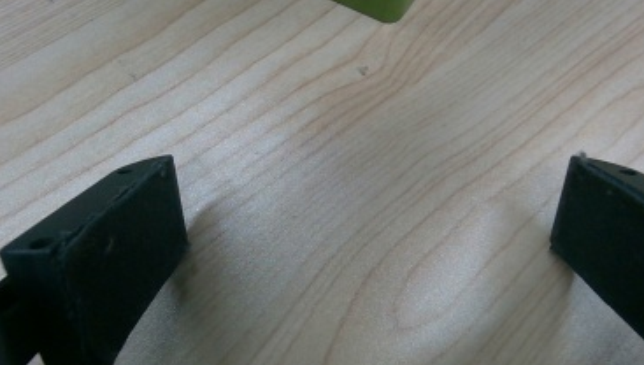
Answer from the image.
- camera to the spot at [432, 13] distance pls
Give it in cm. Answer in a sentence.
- Its depth is about 12.7 cm.
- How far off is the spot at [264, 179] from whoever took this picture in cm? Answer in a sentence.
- It's 10.7 cm away.
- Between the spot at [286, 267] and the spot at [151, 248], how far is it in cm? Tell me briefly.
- ~3.4 cm
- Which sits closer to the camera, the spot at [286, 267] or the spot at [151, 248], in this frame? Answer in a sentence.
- Pretty sure it's the spot at [151, 248].
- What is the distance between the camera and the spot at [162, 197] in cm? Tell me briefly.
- About 7.9 cm from the camera.
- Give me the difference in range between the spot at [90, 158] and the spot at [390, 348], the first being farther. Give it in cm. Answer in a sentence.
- The spot at [90, 158] sits 2.3 cm further back.
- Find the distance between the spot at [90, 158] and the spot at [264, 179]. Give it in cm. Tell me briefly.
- roughly 5.1 cm
